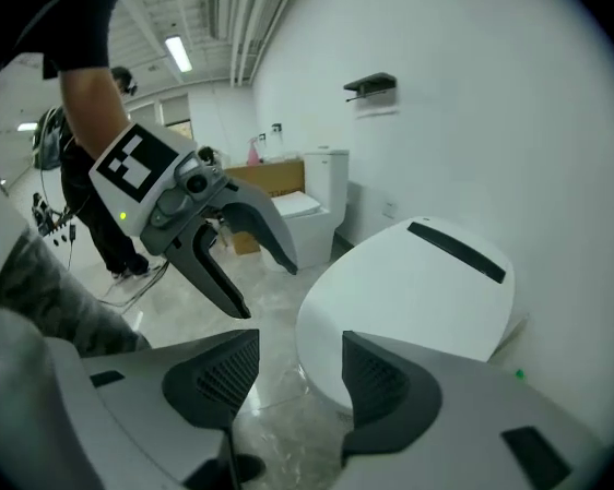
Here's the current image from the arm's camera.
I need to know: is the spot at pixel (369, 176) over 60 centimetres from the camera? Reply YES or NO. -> YES
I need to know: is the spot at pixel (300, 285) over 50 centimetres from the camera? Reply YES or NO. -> YES
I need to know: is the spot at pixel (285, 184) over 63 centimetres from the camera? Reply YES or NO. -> YES
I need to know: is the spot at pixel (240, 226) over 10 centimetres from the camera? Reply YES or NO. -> YES
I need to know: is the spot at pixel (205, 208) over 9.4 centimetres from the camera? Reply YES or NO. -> YES
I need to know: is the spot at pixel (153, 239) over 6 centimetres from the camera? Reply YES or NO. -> YES
